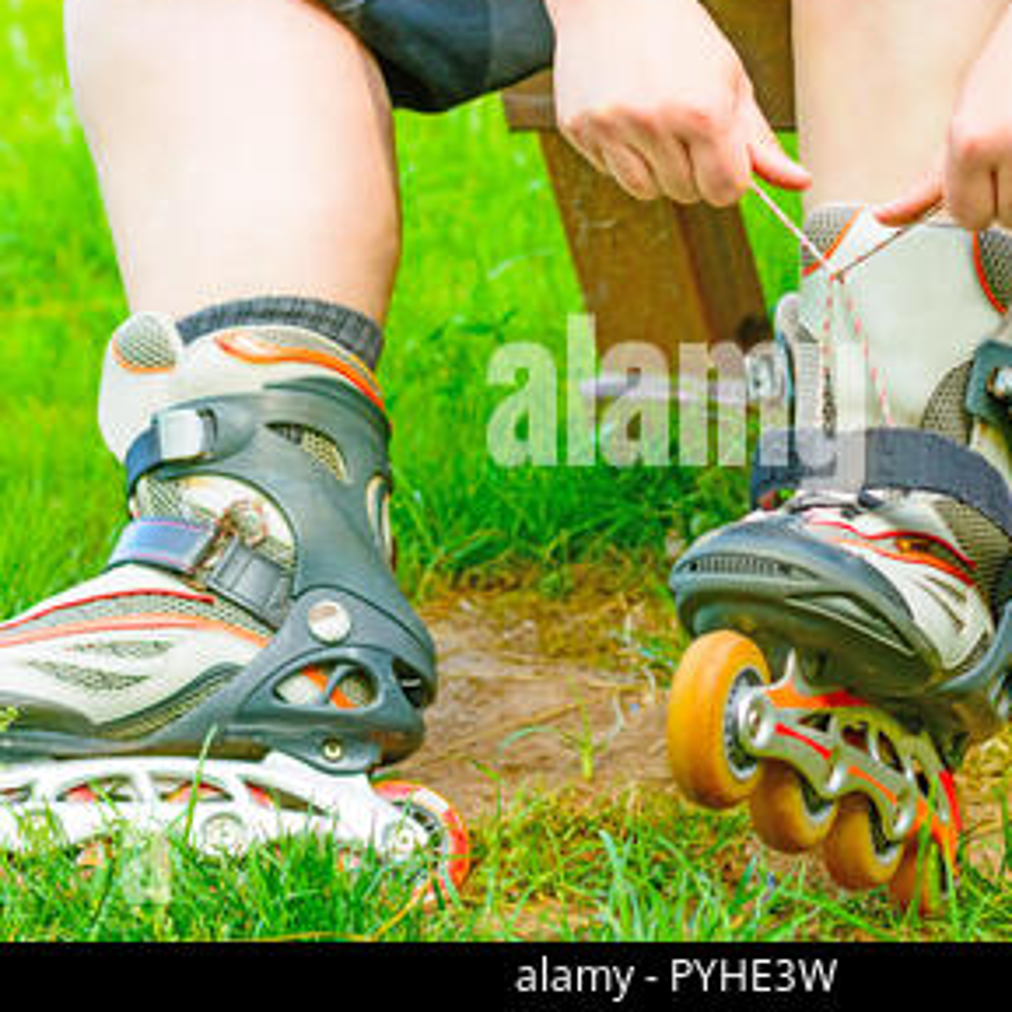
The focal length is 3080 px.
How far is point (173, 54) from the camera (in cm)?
149.0
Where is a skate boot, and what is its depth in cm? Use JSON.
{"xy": [880, 551], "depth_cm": 136.6}
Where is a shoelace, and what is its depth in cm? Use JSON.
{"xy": [828, 309], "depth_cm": 142.5}
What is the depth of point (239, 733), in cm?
141.8
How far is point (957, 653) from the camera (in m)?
1.385
